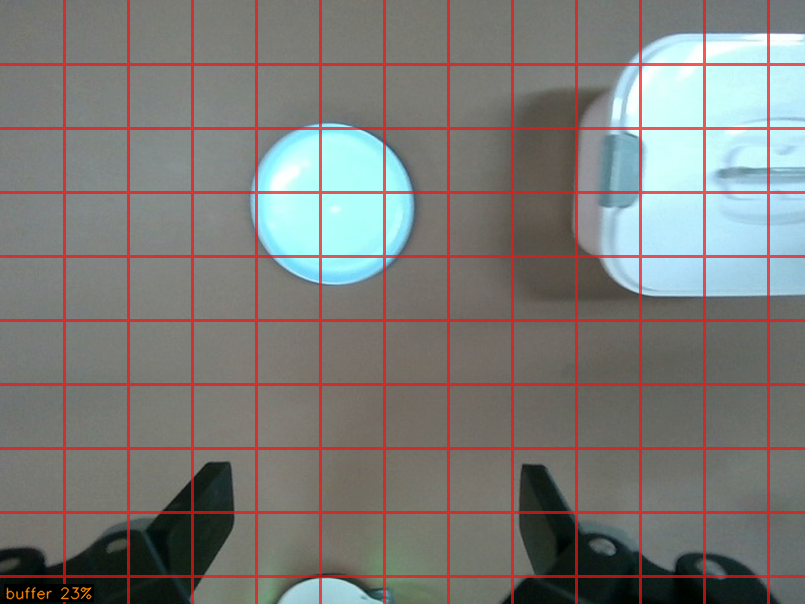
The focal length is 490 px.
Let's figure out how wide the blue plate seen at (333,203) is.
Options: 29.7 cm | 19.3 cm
19.3 cm
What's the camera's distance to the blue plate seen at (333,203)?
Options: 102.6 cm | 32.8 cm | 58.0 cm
58.0 cm
